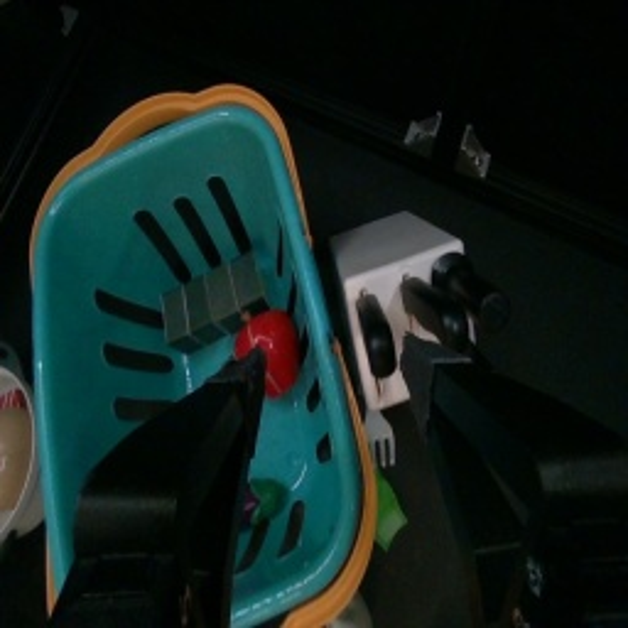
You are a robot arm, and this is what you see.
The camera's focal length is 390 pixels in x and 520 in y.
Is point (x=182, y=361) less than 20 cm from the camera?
No.
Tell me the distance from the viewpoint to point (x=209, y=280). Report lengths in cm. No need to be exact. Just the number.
35
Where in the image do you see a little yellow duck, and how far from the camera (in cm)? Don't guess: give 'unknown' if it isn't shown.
unknown
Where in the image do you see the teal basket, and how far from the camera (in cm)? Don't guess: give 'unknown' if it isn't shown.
(x=101, y=172), 28 cm
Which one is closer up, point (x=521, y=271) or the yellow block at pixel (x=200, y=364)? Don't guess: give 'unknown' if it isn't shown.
unknown
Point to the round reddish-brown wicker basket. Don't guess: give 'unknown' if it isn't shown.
unknown
